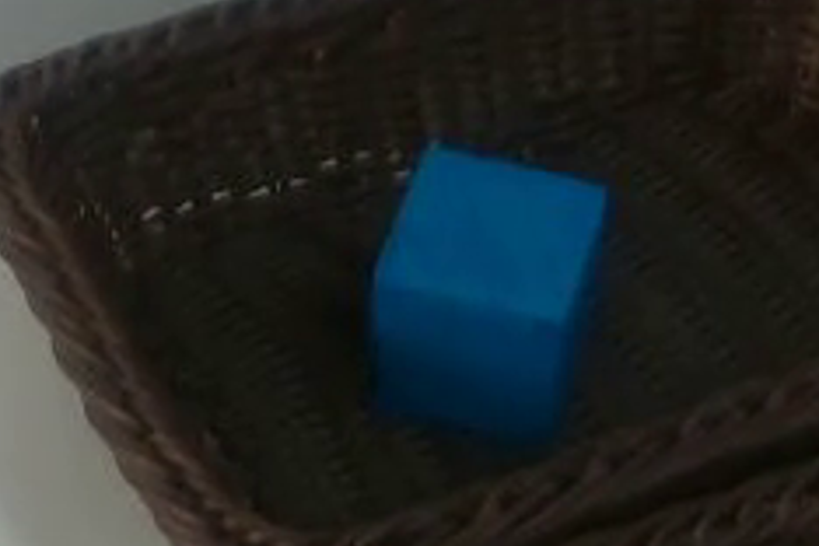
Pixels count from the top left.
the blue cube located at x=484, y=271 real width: 5.3 centimetres.
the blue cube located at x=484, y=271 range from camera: 52.9 centimetres.
